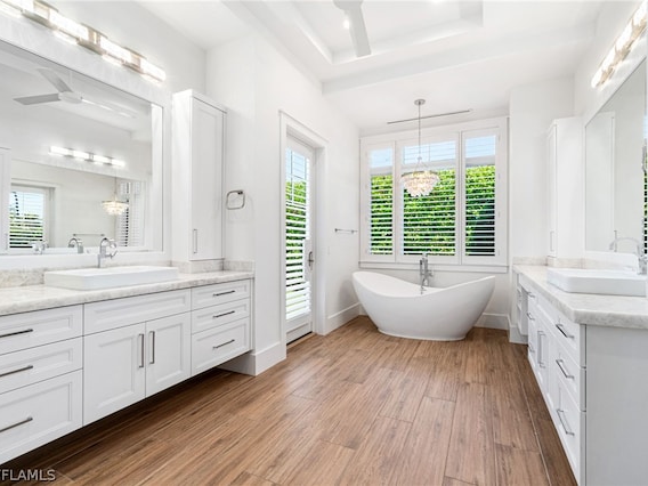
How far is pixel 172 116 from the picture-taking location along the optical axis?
108 inches

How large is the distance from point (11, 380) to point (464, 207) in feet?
14.6

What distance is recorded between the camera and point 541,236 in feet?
11.1

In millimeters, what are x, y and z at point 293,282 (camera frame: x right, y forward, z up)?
(-315, 3474, -422)

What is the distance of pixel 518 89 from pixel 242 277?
3.56m

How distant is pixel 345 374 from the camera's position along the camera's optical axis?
107 inches

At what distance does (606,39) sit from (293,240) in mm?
3188

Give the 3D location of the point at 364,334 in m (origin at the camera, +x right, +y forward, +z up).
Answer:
(0.49, 3.85, -1.10)

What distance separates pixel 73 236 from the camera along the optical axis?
2.21 meters

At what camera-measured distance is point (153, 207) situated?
2680 millimetres

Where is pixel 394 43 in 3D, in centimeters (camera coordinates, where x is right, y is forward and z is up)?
(70, 316, 197)

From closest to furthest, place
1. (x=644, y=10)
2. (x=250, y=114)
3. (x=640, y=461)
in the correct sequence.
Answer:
(x=640, y=461) → (x=644, y=10) → (x=250, y=114)

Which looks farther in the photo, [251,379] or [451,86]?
[451,86]

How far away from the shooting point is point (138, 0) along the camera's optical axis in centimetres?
248

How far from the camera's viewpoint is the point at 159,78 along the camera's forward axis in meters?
2.65

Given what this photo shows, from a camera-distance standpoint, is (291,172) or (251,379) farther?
(291,172)

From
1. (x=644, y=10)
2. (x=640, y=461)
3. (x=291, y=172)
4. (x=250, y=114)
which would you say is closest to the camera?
(x=640, y=461)

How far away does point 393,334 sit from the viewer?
3.78 m

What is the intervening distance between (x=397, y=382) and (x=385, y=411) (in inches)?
18.3

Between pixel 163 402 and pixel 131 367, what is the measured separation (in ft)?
1.93

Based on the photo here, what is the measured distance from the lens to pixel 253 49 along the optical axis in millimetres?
2749

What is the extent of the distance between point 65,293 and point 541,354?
2.82 metres

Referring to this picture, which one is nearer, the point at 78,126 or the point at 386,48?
the point at 78,126
